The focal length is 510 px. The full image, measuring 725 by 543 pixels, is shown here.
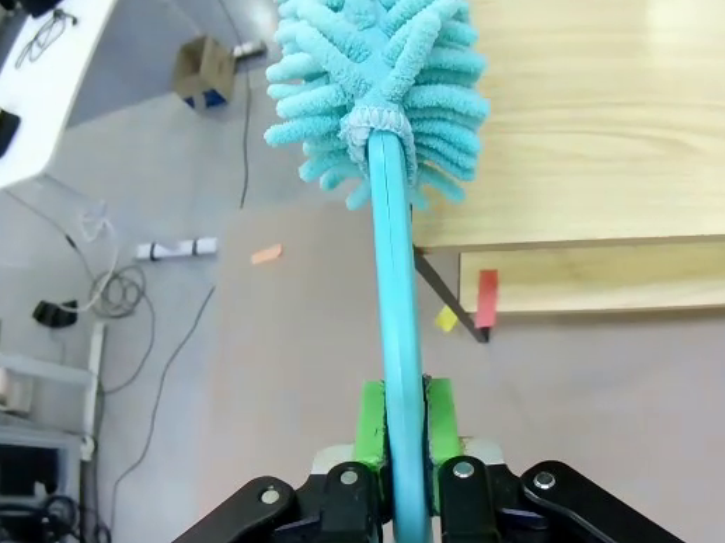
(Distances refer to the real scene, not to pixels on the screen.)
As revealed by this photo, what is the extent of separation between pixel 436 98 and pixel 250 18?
7.832 ft

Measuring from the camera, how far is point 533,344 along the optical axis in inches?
22.76

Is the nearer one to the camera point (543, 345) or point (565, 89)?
point (565, 89)

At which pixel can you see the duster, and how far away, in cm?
[375, 45], 13.2 cm

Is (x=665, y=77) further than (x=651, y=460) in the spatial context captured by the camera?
No

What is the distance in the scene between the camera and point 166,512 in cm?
166.1

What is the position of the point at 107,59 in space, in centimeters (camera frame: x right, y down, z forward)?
(-156.7, -128.6, 265.6)

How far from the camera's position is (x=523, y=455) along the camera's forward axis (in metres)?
0.543

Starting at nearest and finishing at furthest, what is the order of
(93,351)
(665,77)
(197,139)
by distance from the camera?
(665,77), (93,351), (197,139)

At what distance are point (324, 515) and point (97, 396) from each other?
2.177 metres

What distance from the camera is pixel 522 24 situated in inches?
12.37

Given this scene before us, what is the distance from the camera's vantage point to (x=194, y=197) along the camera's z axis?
2043 mm

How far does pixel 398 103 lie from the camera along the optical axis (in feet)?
0.428

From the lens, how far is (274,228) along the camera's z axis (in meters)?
0.754

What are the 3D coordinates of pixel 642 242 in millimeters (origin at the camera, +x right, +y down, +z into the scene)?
(156, -16, 254)

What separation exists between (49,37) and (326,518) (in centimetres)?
181.0

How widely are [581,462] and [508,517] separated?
506 millimetres

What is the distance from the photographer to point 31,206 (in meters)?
2.503
